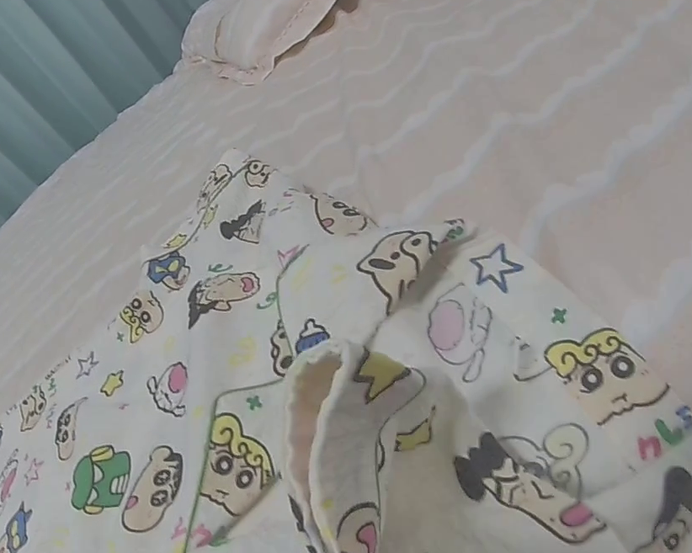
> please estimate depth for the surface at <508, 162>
264 millimetres
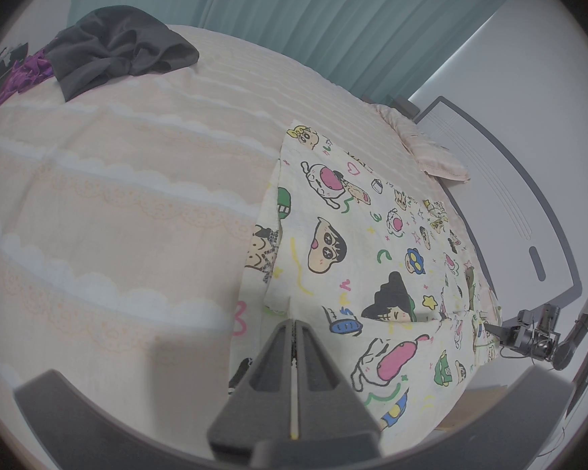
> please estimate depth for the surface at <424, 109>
969 millimetres
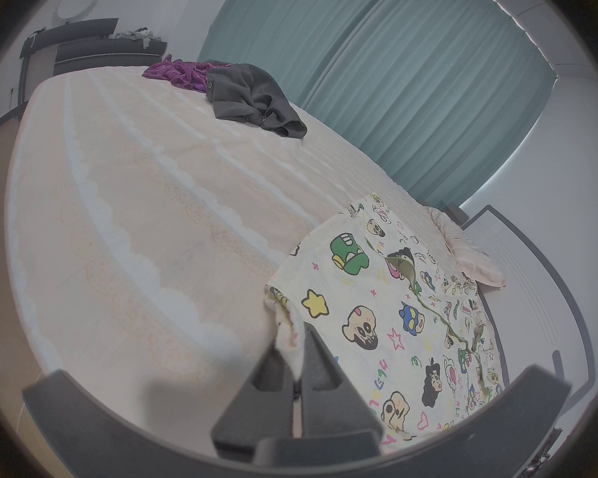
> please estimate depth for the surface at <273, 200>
182 millimetres
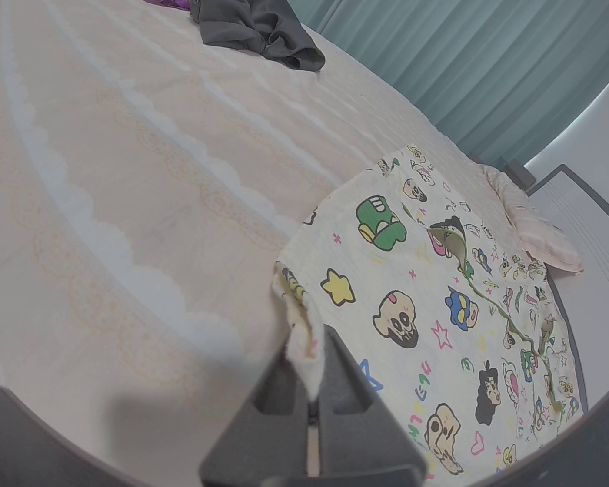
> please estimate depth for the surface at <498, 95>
943 millimetres
